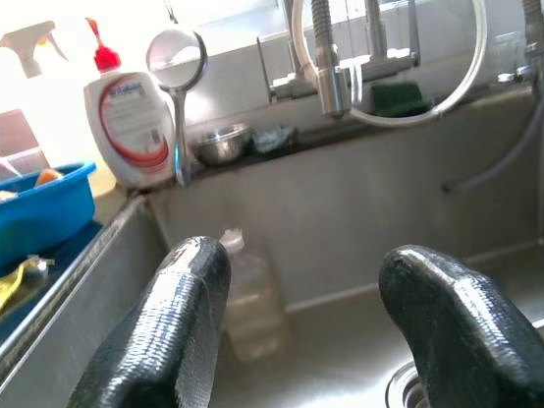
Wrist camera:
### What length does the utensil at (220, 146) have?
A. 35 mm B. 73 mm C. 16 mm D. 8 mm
B

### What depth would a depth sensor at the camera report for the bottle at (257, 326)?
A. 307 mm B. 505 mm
B

